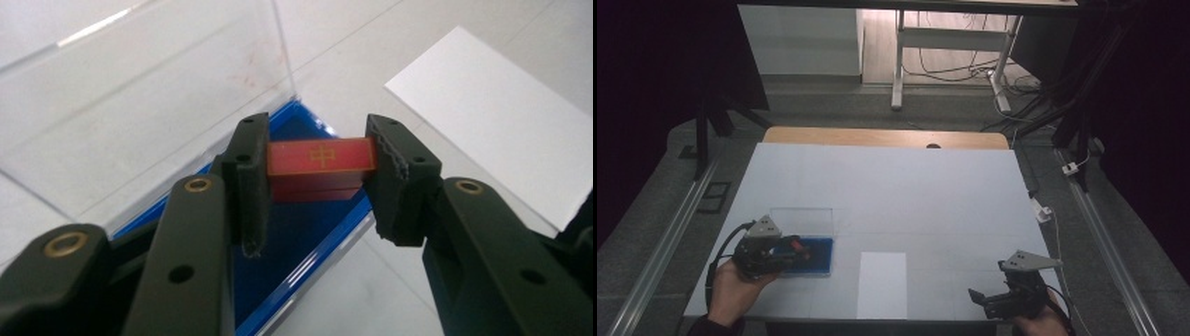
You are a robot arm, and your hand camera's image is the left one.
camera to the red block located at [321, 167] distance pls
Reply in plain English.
The distance between the lens and the red block located at [321, 167] is 99 mm.
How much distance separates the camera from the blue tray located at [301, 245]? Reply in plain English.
Relative to the camera, the blue tray located at [301, 245] sits at a depth of 159 mm.
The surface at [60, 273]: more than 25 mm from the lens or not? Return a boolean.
true
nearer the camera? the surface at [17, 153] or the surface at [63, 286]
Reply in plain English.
Comparing the surface at [17, 153] with the surface at [63, 286], the nearer to the camera is the surface at [63, 286].
